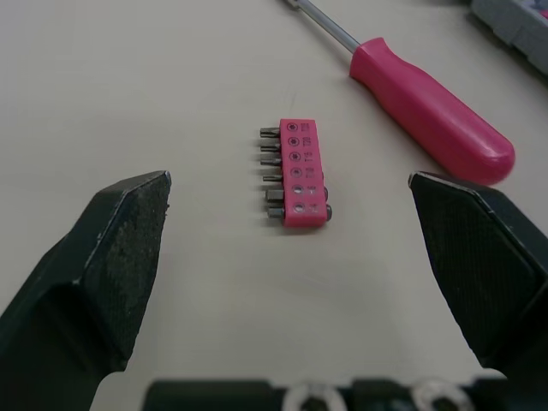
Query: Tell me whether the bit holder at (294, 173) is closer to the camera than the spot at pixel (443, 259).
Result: no
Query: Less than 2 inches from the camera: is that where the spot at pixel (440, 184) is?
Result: no
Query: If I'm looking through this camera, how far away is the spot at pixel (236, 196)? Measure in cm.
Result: approx. 13.7 centimeters
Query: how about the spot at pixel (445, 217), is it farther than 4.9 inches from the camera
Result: no
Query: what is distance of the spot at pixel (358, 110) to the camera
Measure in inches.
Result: approx. 6.7 inches
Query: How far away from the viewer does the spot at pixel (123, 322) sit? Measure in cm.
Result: approx. 6.5 centimeters
